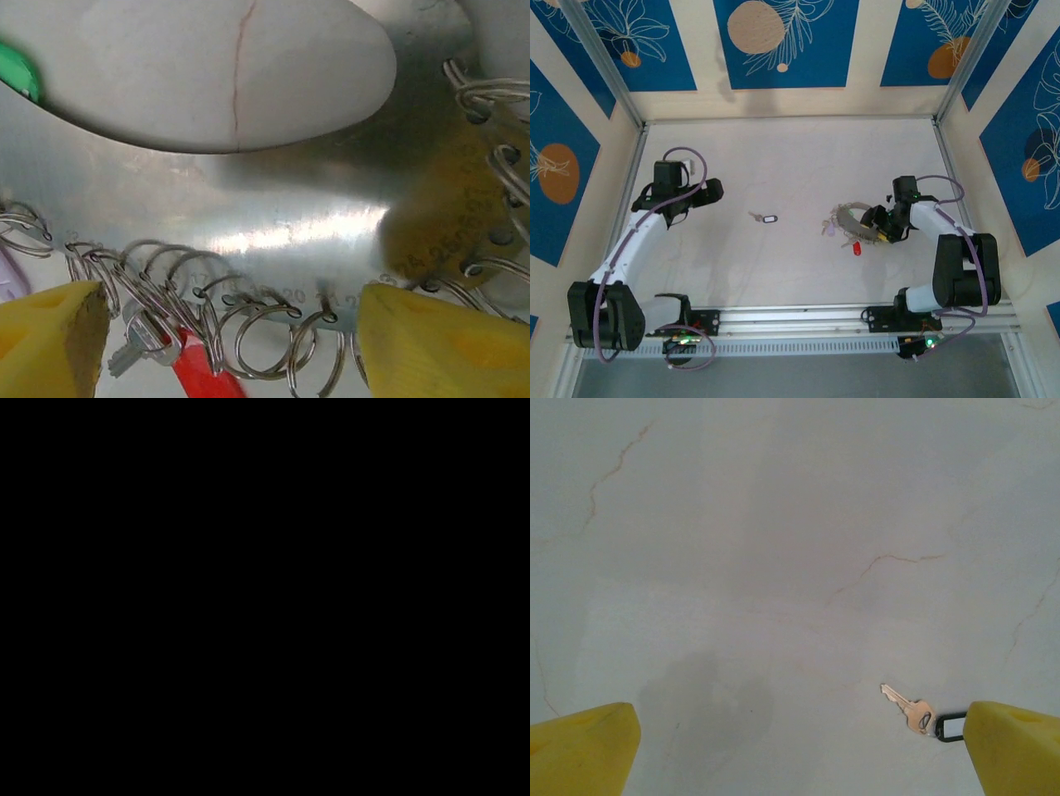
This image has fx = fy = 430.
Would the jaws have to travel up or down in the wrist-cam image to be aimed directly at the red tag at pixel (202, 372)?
Down.
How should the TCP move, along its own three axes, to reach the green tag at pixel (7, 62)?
0.07 metres left; 0.04 metres up; 0.05 metres forward.
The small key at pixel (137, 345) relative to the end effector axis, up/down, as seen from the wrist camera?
0.06 metres down.
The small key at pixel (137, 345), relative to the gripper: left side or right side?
Left.
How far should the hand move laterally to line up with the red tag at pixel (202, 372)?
0.01 metres left.
